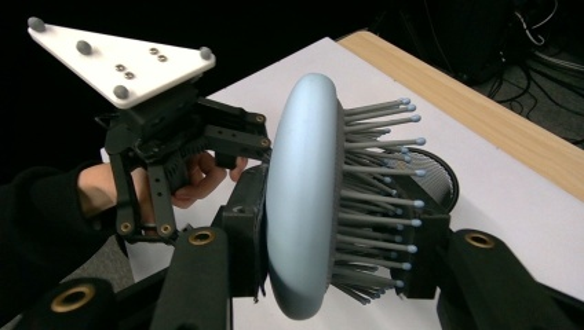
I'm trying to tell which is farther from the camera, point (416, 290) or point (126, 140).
point (126, 140)

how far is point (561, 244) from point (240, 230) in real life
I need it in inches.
approximately 15.9 inches

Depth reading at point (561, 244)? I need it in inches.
approximately 12.8 inches

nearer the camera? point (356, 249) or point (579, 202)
point (356, 249)

